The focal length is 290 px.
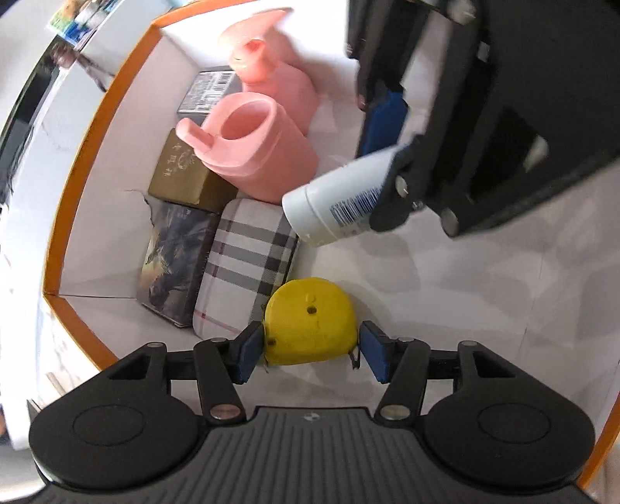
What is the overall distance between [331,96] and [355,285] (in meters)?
0.140

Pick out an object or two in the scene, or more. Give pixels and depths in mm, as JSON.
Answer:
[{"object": "yellow tape measure", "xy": [310, 321], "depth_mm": 139}, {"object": "orange-rimmed white box", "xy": [78, 186], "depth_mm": 153}, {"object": "plaid case", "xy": [248, 264], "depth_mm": 179}]

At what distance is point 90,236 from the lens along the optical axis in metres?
0.174

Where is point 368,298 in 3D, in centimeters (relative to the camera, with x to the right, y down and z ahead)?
(3.4, 2.4, 17.3)

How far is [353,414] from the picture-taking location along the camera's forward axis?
0.197ft

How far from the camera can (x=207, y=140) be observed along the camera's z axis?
0.452 ft

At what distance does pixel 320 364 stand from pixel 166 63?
0.850 ft

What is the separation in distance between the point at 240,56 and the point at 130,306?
20.1 cm

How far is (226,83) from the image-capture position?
0.616 ft

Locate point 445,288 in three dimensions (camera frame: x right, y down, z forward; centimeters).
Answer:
(7.9, 1.7, 15.9)

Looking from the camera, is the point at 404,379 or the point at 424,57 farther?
the point at 424,57

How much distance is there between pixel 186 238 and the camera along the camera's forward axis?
0.192 m

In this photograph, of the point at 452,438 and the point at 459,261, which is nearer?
the point at 452,438

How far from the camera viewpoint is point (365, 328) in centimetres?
13.0

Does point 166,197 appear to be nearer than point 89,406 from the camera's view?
No

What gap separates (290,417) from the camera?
58mm

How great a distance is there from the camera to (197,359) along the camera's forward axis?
0.082 metres

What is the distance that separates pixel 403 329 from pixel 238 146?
5.50 inches
